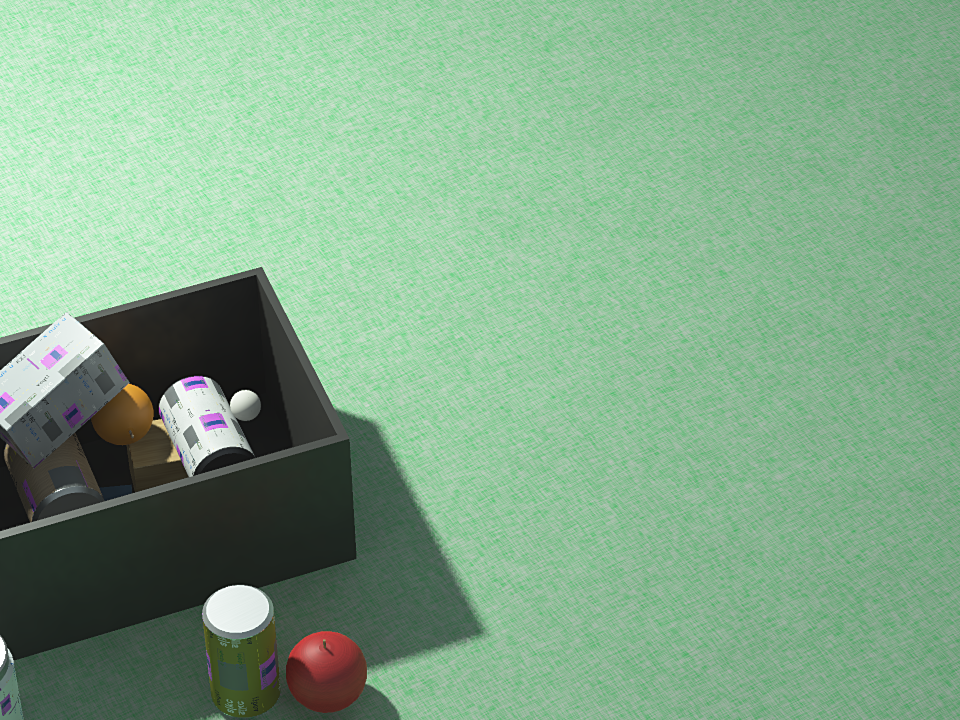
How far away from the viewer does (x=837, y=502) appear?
3.263 metres

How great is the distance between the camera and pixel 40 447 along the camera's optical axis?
3151 mm

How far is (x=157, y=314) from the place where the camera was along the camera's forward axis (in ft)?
10.663

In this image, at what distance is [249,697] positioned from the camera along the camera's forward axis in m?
3.049

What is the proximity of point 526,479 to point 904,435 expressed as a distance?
15.37 inches

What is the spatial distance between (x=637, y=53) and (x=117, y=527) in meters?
1.022

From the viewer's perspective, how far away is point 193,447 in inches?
123.99

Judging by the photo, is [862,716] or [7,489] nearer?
[862,716]

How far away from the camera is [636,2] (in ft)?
12.608

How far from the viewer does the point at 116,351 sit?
3.263 metres

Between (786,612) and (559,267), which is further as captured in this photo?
(559,267)

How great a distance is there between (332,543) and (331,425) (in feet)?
0.452

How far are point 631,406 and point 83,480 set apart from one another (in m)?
0.584

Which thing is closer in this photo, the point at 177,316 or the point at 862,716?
the point at 862,716

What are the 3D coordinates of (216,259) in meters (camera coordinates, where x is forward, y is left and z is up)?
(3.533, 0.285, 0.109)

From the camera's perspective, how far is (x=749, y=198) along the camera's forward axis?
141.42 inches

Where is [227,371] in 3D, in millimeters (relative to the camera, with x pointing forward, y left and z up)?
(3340, 258, -12)
